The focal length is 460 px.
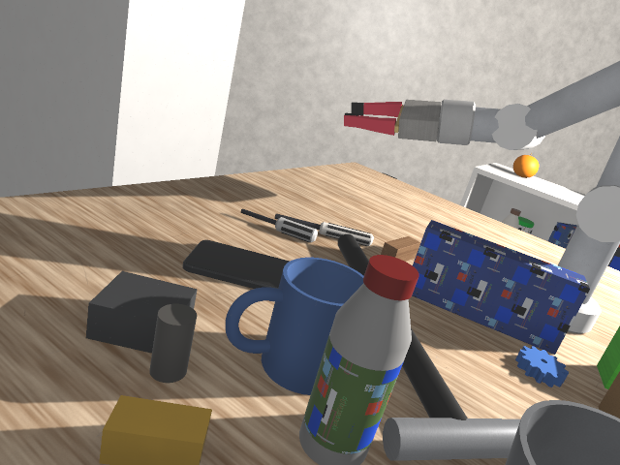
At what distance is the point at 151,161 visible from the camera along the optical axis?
4.698 feet

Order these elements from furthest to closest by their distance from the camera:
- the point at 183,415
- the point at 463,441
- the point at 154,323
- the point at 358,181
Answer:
1. the point at 358,181
2. the point at 154,323
3. the point at 463,441
4. the point at 183,415

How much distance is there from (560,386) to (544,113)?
1.185 ft

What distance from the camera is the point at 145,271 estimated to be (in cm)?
45.1

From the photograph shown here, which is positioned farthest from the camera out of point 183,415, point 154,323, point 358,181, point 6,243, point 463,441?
point 358,181

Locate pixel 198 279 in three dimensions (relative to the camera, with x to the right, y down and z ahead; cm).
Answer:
(-11.0, 4.6, 46.0)

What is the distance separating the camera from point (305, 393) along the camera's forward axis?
1.132 feet

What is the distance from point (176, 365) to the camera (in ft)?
1.06

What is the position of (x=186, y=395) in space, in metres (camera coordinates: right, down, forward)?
(-0.084, 0.112, 0.319)

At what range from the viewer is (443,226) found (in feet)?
1.73

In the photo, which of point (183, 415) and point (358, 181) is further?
point (358, 181)

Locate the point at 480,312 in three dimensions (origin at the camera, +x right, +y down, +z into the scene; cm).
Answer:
(19.4, 9.1, 50.9)

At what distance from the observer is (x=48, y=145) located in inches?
59.69

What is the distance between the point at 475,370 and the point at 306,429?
0.21 metres

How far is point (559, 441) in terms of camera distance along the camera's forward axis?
0.22 metres

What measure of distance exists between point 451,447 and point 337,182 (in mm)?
667

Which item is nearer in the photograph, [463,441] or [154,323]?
[463,441]

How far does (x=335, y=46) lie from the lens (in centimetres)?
267.4

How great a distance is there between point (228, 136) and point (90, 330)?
256.7 cm

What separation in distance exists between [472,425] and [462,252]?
22.3 cm

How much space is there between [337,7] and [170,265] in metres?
2.51

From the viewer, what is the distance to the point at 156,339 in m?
0.32
